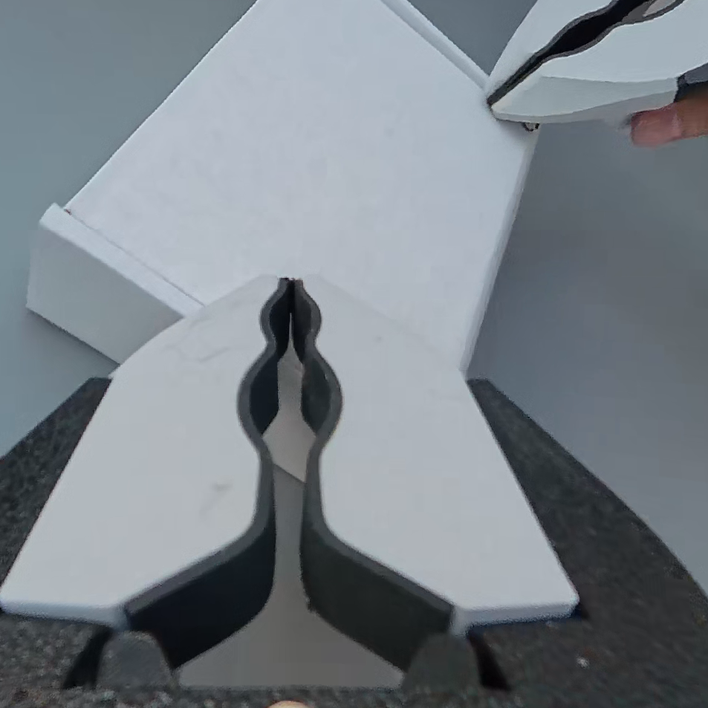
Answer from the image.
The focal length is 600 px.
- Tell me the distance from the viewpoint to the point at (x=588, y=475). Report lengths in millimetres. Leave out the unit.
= 83
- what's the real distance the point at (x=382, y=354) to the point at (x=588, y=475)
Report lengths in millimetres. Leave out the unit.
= 35
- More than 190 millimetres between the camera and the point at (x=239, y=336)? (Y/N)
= N
